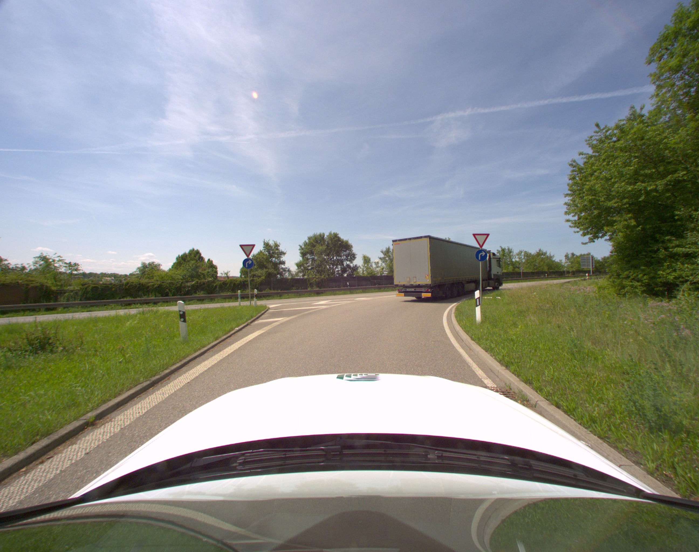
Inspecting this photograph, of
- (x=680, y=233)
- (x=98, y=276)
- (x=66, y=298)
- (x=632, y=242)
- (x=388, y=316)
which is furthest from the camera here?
(x=98, y=276)

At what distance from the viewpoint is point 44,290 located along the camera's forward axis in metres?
18.9

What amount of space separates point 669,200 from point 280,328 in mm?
17752

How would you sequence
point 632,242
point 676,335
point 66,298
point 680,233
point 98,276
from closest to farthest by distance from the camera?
1. point 676,335
2. point 680,233
3. point 632,242
4. point 66,298
5. point 98,276

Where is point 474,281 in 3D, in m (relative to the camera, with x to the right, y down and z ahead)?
(10.81, 0.64, 23.58)

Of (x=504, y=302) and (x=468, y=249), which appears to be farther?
(x=468, y=249)

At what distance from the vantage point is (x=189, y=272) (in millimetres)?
28771

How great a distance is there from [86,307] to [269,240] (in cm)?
2192

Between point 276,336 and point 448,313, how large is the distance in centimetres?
716

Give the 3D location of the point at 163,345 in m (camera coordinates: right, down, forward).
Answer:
(-3.96, 1.46, 5.43)

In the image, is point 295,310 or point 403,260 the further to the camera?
point 403,260

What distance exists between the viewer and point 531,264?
63.3 metres

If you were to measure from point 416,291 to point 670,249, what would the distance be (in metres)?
10.7

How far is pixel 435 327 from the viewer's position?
7.78 meters

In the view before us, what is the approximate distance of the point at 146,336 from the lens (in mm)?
6140

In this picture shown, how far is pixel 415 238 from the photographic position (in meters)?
15.6

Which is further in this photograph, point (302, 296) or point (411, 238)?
point (302, 296)

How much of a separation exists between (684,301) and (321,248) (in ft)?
108

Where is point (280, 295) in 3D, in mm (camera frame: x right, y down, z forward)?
(-7518, 2097, 26709)

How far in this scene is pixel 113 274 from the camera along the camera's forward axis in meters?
25.9

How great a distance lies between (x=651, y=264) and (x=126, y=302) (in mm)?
32455

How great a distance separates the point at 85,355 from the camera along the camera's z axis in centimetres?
485

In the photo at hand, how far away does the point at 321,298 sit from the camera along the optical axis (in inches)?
911
